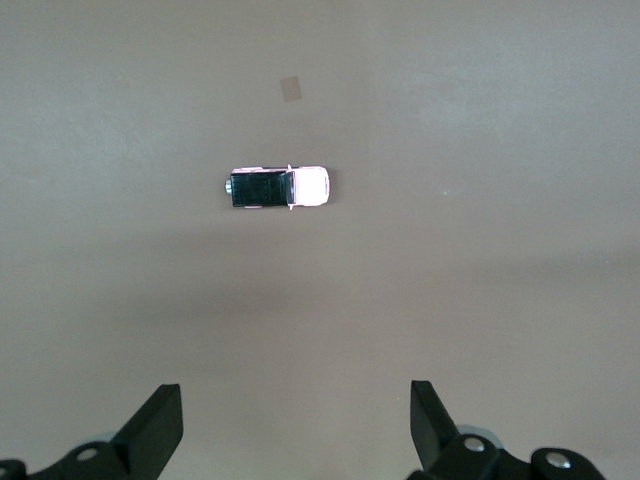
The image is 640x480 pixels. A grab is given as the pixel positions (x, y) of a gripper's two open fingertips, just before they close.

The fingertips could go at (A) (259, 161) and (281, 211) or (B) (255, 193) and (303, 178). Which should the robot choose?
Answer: A

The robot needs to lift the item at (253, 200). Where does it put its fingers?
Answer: [[277, 159], [280, 211]]

